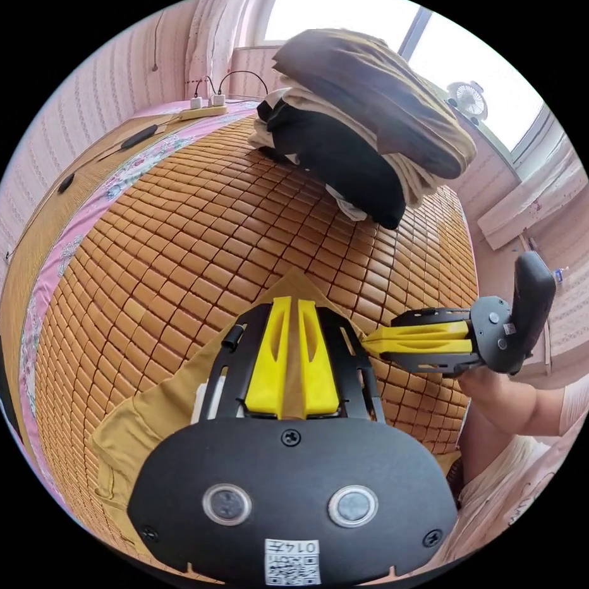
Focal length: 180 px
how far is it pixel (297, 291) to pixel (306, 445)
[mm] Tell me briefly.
The 3D distance between pixel (297, 291) and pixel (306, 445) comes to 205 millimeters.
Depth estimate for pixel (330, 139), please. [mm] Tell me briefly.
The range from the camera to pixel (330, 139) is 187 millimeters.
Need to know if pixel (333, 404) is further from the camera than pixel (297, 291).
no
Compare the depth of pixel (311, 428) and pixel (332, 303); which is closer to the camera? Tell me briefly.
Looking at pixel (311, 428) and pixel (332, 303), the camera sits closer to pixel (311, 428).
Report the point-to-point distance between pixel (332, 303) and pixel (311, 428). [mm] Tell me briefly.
The vector from pixel (332, 303) to pixel (311, 428) has a length of 204 millimeters.
